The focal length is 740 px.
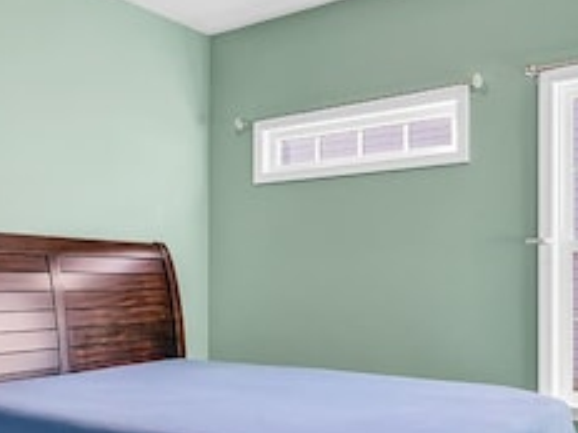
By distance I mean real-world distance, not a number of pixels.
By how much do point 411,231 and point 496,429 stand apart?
1.85 metres

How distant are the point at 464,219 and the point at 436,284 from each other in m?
0.35

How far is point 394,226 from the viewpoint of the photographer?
3952 millimetres

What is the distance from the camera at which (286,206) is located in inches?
171

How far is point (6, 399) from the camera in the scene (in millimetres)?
2428

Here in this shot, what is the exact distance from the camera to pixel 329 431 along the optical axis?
6.65 feet

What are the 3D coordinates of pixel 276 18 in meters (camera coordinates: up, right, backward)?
(1.14, -0.10, -4.49)

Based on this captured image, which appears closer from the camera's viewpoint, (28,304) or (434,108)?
(28,304)

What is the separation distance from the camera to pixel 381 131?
4.14 m

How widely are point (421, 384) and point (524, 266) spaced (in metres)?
0.94

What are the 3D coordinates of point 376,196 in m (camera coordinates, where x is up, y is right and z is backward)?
(0.09, 0.44, -4.02)

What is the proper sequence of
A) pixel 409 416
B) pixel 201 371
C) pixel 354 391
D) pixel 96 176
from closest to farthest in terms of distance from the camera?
pixel 409 416 < pixel 354 391 < pixel 201 371 < pixel 96 176

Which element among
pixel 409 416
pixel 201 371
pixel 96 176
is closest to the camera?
pixel 409 416

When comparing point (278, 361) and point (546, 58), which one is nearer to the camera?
point (546, 58)

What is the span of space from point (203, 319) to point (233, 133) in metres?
1.17

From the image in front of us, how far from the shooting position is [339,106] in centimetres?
418

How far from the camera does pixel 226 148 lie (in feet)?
15.3

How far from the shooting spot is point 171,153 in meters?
4.43

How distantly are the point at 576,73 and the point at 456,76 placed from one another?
0.54m

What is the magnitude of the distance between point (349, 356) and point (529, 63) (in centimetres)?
169

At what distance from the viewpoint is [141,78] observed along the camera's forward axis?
424 cm

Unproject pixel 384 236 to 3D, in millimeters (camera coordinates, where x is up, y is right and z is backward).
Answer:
(-117, 480, -3975)

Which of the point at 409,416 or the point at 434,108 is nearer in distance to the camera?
the point at 409,416
